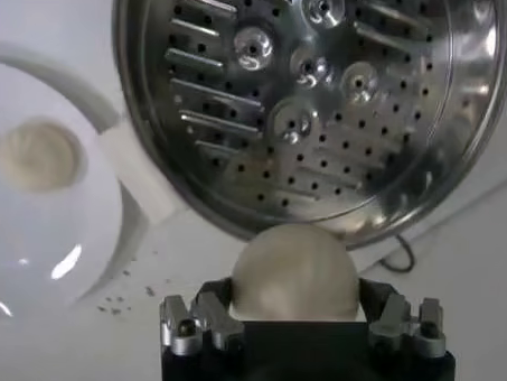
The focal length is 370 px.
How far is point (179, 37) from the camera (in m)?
0.310
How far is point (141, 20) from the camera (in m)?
0.293
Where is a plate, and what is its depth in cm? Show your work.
Position in the image: (34, 260)
Edges: (19, 71), (19, 316)
Apparent size = 316 − 71 = 245 px
Actual size ≈ 30.4 cm
Depth = focal length × actual size / apparent size = 370 × 30.4 / 245 = 45.9 cm
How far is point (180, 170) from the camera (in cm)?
28.9
